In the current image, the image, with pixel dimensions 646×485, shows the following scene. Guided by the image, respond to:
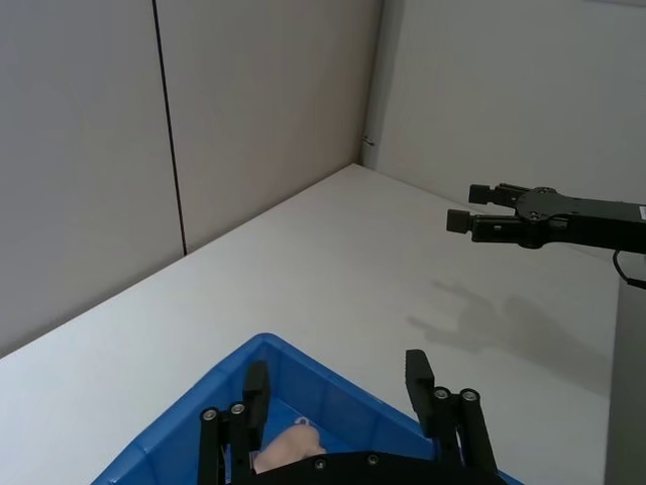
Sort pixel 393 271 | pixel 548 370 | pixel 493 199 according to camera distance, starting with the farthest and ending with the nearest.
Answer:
pixel 393 271
pixel 548 370
pixel 493 199

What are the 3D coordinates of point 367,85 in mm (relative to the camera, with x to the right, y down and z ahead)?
(82, -288, 756)

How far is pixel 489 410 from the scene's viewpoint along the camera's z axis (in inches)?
15.24

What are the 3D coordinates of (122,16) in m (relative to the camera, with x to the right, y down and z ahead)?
(-0.181, -0.197, 0.352)

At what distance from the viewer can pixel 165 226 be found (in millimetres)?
492

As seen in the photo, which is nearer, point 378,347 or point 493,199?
point 493,199

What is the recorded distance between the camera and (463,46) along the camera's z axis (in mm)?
632

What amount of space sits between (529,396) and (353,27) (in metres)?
0.58

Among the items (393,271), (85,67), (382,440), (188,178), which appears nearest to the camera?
(382,440)

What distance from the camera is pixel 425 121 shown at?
71.4 centimetres

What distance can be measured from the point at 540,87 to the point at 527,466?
0.52 m

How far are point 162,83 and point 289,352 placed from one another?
0.987 feet

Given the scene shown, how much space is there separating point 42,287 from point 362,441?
340mm

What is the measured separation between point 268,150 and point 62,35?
307 millimetres

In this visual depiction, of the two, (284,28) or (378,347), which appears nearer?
(378,347)

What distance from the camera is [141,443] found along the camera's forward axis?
0.26 meters

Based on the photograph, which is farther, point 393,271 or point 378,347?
point 393,271

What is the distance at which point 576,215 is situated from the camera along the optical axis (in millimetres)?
319

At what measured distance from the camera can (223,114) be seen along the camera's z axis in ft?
1.63

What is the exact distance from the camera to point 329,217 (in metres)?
0.65

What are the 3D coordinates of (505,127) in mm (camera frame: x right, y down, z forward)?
(295, -178, 646)

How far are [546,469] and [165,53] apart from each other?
20.87 inches

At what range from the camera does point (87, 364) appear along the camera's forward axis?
379 millimetres
